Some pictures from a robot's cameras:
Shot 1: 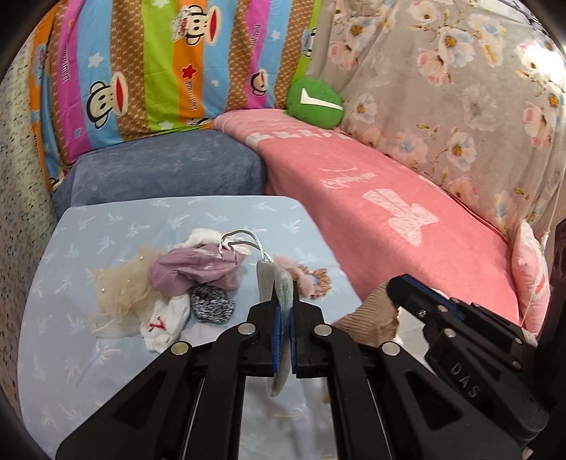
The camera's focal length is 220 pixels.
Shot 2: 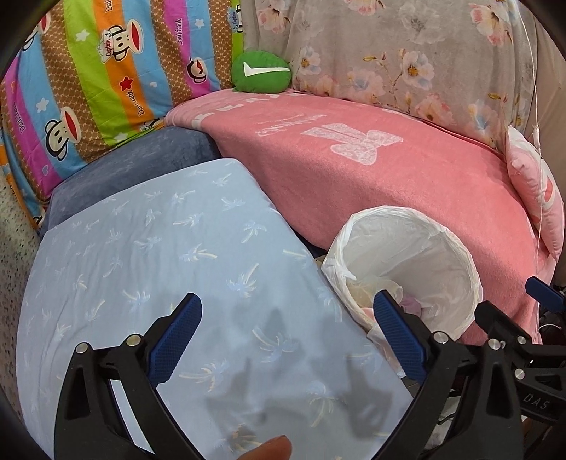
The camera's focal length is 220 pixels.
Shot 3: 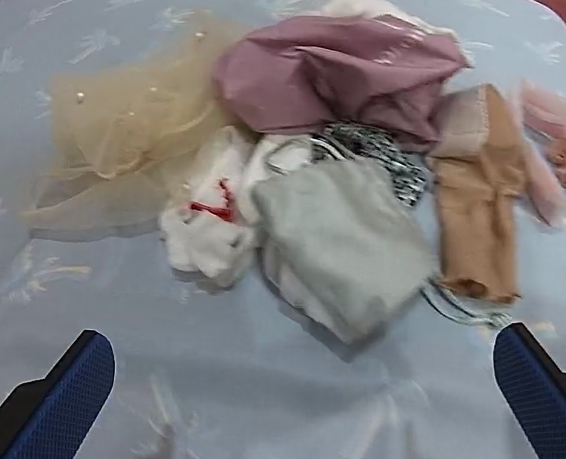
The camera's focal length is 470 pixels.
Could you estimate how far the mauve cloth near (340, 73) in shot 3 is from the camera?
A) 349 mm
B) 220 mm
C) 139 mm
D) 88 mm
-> B
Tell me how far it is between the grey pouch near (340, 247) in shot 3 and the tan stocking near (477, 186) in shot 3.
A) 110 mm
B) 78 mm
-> A
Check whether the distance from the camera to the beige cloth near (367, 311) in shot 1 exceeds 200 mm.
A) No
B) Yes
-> A
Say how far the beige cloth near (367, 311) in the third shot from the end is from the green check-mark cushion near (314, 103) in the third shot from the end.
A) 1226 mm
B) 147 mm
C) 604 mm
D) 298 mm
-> A
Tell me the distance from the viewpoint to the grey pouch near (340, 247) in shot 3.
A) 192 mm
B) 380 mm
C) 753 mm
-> A
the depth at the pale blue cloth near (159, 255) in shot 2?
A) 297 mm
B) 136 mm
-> A
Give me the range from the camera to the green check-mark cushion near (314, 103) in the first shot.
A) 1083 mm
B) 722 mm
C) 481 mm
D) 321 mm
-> A
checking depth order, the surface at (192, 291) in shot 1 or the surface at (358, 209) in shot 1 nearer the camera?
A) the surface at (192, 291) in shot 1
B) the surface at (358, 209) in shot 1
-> A
